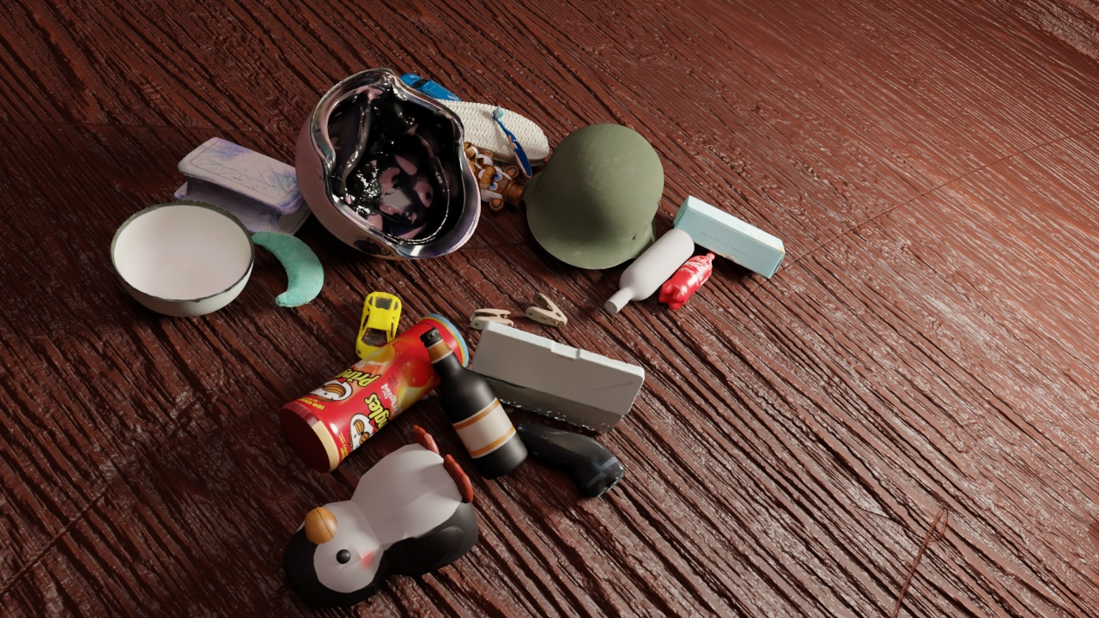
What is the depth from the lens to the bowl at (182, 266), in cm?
93.6
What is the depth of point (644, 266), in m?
1.137
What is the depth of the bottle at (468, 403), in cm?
89.9
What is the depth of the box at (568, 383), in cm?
94.1
